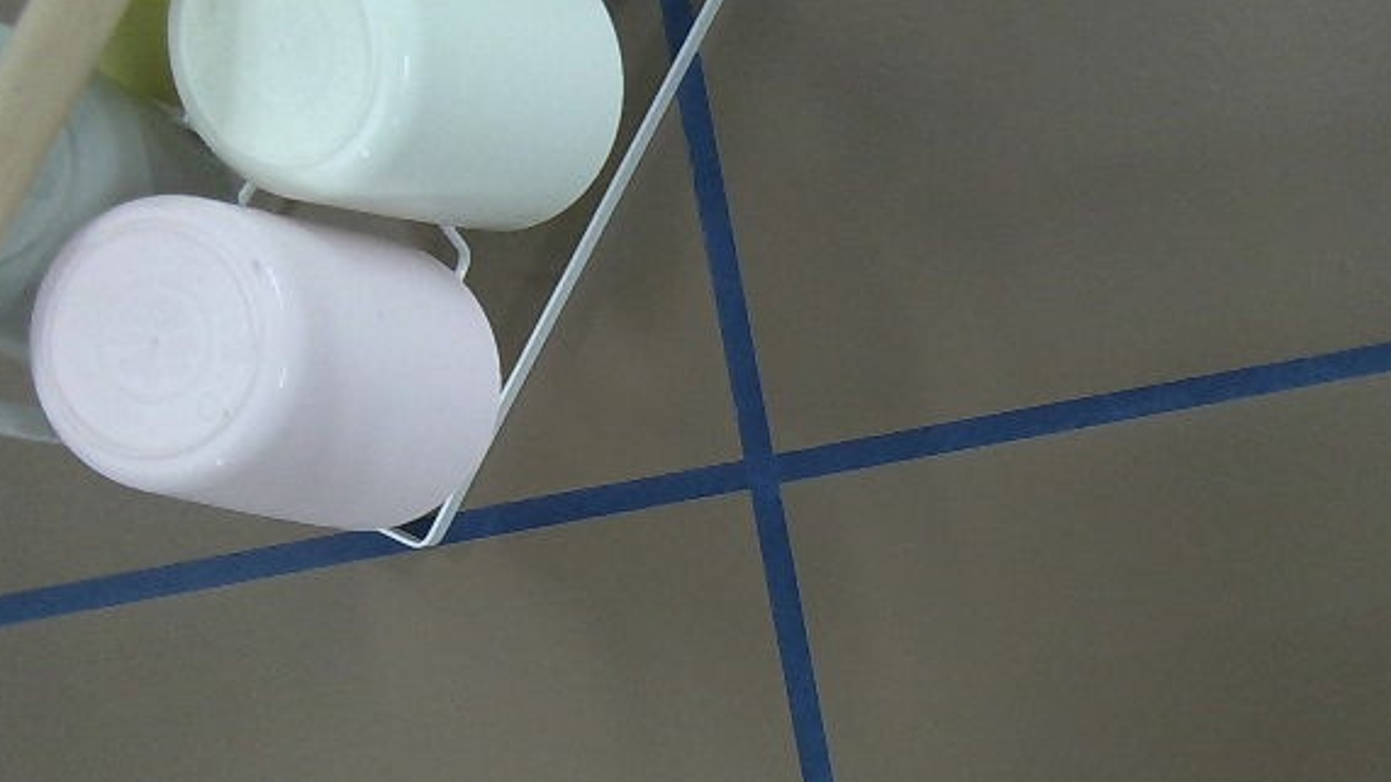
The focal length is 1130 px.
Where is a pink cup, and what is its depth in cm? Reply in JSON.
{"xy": [244, 359], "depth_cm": 21.3}
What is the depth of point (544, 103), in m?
0.257
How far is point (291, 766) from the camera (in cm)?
37.5
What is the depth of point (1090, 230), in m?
0.380
